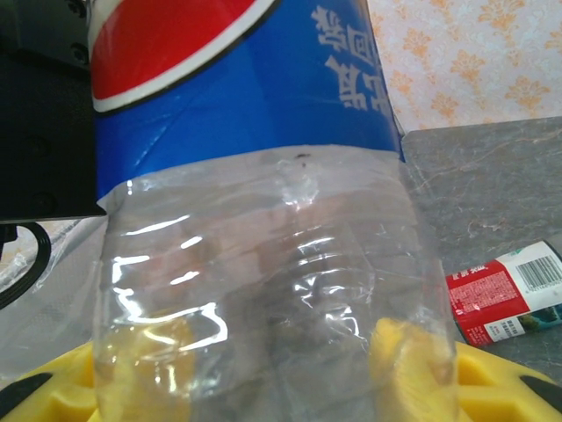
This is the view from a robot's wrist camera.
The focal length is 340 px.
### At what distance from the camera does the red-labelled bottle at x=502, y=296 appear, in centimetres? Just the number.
26.9

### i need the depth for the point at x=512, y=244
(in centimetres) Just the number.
36.2

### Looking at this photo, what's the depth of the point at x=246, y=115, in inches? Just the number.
2.6

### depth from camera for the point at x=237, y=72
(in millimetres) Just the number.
64

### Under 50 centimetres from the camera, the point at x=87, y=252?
yes

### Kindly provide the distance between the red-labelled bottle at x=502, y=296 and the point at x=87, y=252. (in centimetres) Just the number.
34.1

